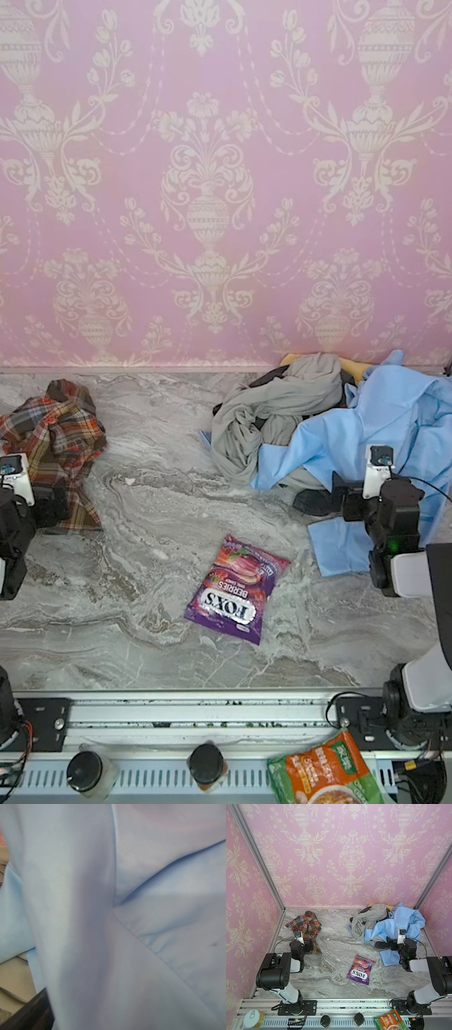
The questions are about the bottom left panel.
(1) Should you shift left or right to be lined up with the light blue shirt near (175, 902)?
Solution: right
